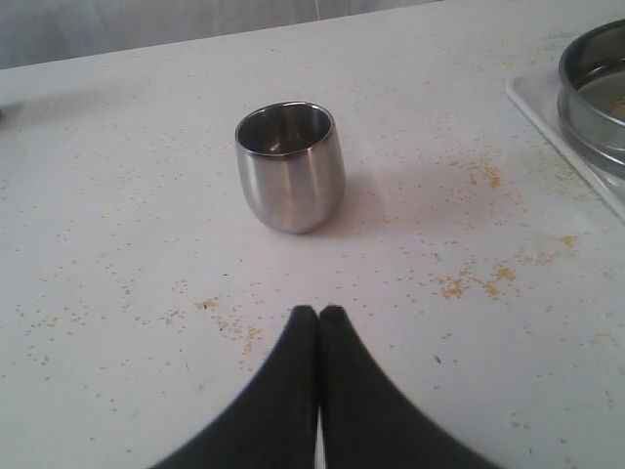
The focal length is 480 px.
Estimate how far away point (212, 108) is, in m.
0.513
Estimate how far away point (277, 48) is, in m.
0.620
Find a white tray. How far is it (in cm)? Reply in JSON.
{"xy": [532, 92], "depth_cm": 46.2}
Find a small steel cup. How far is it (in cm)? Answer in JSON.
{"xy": [291, 170], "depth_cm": 30.7}
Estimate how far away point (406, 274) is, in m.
0.312
